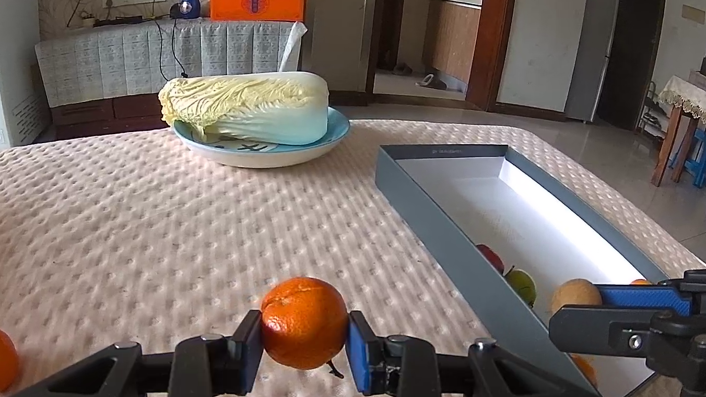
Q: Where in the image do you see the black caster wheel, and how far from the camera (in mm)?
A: I'd need a view that shows the black caster wheel, and this one doesn't.
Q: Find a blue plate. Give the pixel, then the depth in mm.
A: <339, 135>, 432 mm
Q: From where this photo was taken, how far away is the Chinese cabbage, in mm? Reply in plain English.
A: 405 mm, roughly.
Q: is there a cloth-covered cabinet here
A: yes
